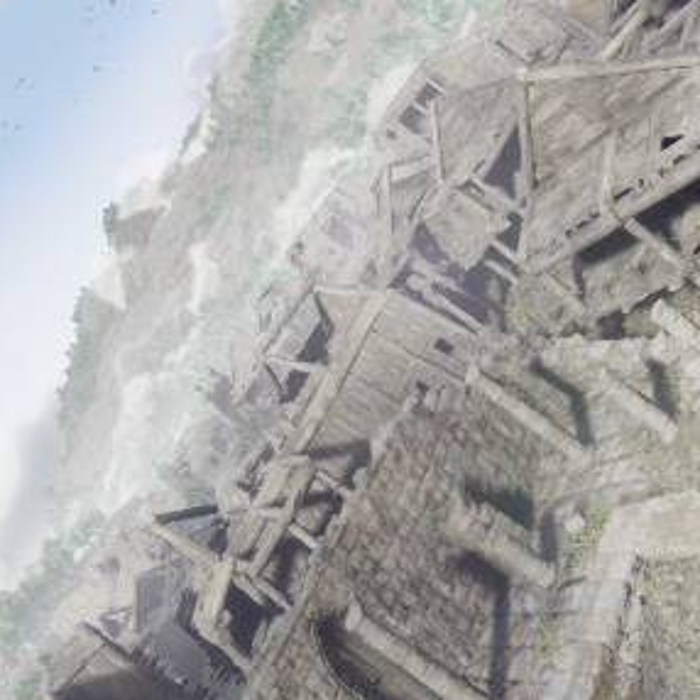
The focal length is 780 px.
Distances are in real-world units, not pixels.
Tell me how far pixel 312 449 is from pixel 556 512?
14.5 metres

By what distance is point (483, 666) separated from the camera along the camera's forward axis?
873 inches

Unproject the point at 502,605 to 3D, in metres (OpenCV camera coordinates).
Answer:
(4.02, 6.42, 23.14)

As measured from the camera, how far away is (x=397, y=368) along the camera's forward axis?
1489 inches

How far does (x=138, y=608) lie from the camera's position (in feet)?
273

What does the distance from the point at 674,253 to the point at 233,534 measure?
22589mm

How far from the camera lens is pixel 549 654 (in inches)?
773

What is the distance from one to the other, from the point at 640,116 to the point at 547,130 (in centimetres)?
303

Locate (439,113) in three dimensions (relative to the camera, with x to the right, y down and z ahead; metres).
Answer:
(5.05, -13.28, 42.13)

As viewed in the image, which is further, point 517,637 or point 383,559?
point 383,559

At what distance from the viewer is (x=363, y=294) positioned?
3929 cm

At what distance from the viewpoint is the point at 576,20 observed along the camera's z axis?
163 ft

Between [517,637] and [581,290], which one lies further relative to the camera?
[581,290]

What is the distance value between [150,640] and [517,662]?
214ft

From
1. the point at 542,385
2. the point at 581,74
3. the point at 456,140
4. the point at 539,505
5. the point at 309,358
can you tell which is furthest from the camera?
the point at 309,358

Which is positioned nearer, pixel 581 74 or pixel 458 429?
pixel 581 74

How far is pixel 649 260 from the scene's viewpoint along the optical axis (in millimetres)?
23712

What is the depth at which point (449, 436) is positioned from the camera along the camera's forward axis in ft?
80.9

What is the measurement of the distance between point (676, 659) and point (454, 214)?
2941 cm

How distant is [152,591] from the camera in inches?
3338

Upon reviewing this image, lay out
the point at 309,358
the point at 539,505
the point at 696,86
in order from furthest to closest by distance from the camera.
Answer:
the point at 309,358 → the point at 539,505 → the point at 696,86

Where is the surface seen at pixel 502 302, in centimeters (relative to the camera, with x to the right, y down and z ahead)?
(790, -283, 4139)

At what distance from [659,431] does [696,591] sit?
4.32m
